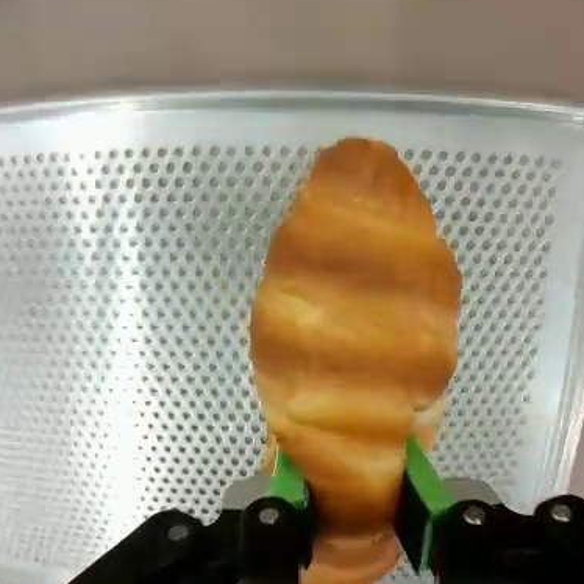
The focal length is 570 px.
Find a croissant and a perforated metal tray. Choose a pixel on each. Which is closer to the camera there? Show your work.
Croissant: at (356, 300), depth: about 11.5 cm
Perforated metal tray: at (66, 252), depth: about 25.9 cm
Depths: 11.5 < 25.9
Closer to the camera: croissant
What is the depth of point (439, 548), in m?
0.097
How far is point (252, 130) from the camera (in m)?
0.249
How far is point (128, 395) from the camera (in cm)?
28.2
